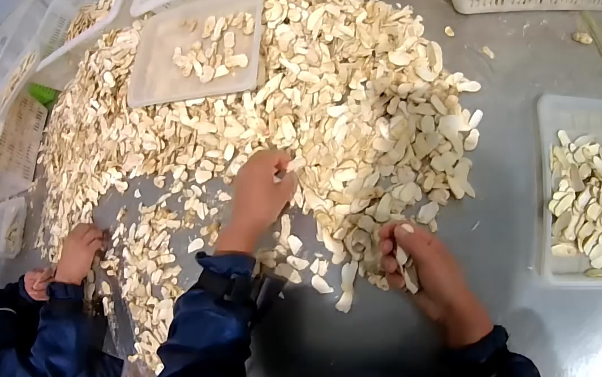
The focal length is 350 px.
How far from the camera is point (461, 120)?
46.5cm

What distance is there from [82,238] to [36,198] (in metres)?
0.470

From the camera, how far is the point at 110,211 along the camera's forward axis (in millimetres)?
701

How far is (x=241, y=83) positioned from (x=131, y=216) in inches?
14.69

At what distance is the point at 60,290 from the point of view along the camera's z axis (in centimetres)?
54.7

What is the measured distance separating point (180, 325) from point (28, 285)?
0.622 m

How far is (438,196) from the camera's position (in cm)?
45.7

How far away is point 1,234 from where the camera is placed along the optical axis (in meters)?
0.916

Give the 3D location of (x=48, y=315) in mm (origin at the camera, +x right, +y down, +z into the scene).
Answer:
(-489, 264, 518)

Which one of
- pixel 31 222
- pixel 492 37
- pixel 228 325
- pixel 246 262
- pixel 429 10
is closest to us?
pixel 228 325

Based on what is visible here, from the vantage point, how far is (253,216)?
441 millimetres

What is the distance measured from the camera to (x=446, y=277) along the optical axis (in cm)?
34.9

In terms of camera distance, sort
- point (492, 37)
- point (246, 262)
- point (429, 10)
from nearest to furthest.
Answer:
point (246, 262), point (492, 37), point (429, 10)

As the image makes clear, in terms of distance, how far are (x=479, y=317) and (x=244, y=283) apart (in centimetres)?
28.9

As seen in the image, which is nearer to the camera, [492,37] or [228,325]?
[228,325]

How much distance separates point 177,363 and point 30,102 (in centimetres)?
112.4

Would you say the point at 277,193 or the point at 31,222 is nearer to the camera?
the point at 277,193

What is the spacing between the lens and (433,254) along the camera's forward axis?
36.5cm

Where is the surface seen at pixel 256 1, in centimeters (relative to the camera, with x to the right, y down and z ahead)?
(-7.2, -33.3, 55.1)

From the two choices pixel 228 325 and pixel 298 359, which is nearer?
pixel 228 325

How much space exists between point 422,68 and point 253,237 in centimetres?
36.3

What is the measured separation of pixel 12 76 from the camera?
78.9cm

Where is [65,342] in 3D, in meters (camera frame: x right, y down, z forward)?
(-0.435, 0.304, 0.498)
